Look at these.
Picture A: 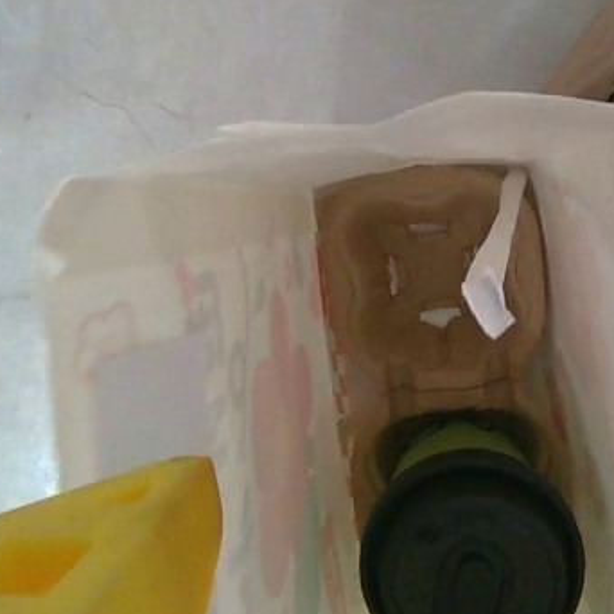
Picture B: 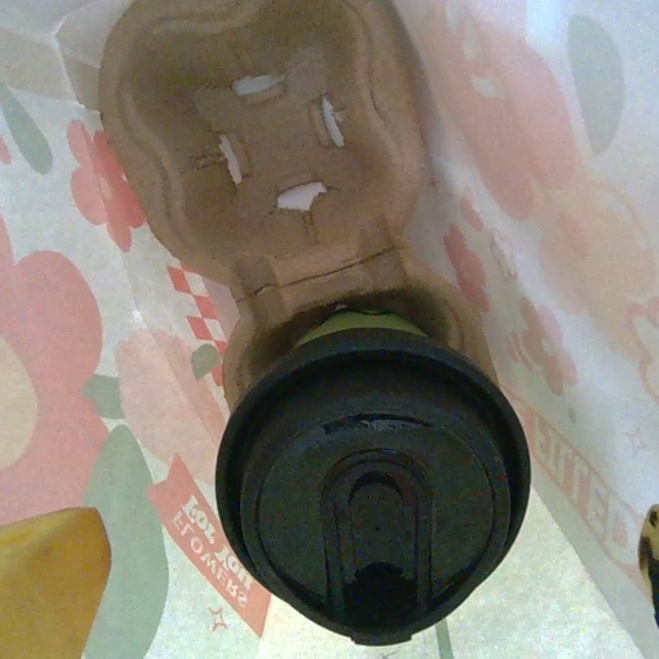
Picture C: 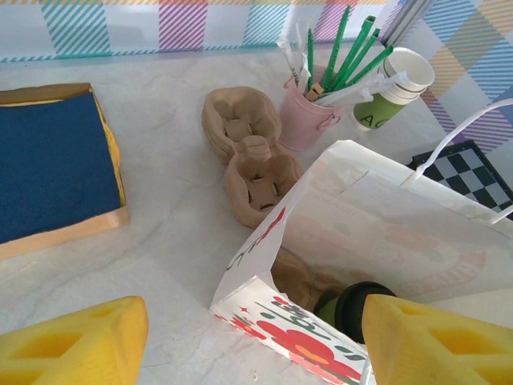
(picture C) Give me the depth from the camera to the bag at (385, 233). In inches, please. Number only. 12.1
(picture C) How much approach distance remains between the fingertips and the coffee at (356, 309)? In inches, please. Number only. 6.7
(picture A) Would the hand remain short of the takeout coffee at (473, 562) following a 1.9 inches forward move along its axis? Yes.
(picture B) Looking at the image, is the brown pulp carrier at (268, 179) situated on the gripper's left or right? left
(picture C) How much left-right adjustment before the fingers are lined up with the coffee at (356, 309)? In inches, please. right 4.2
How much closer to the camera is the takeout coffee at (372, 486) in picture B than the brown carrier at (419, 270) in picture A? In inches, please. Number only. 9.9
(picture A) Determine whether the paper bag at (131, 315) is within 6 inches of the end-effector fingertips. Yes.
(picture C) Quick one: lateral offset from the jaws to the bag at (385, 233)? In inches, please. right 5.1
